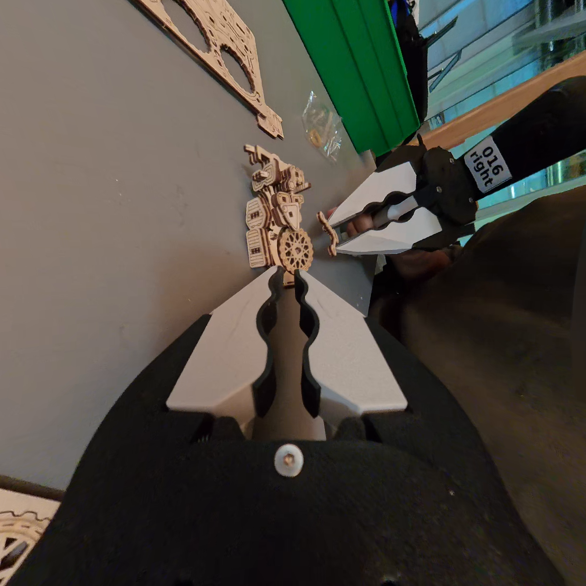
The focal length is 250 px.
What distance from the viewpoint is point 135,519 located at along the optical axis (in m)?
0.043

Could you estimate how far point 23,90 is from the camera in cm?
8.5

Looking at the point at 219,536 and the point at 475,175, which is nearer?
the point at 219,536

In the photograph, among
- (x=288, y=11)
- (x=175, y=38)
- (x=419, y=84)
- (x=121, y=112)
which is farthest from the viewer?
(x=419, y=84)

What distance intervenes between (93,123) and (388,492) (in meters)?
0.156

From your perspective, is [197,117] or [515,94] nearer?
[197,117]

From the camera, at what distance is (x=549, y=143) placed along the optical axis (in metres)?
0.166

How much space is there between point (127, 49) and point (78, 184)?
84 mm

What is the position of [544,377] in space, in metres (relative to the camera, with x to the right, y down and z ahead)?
(0.196, 0.066, 0.192)

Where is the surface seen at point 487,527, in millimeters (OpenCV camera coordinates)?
(33, 40, 42)

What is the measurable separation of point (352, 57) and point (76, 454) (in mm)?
477

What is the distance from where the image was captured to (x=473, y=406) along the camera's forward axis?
20.8 centimetres

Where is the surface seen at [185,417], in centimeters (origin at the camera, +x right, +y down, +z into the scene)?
(-2.7, 3.1, 6.2)

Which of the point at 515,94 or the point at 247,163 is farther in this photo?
the point at 515,94

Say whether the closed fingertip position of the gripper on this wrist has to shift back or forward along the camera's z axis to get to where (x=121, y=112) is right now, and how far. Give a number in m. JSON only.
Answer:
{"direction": "back", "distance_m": 0.042}

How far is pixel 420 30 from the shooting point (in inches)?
169.33

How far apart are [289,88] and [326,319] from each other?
28.8cm

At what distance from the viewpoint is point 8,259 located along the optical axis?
0.074 m

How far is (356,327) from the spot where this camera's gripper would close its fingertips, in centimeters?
7.2

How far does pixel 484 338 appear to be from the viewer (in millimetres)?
233

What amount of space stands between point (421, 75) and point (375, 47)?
4.260 feet

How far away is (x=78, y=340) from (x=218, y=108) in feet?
0.537

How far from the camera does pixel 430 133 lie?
2252 mm

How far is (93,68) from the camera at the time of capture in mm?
105

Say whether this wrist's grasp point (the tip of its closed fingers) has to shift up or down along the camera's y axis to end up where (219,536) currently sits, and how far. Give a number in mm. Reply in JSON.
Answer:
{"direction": "down", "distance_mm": 55}

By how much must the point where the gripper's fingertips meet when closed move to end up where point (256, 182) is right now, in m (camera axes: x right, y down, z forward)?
(-0.024, -0.059, 0.011)

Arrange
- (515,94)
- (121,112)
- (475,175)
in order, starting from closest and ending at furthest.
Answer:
(121,112), (475,175), (515,94)
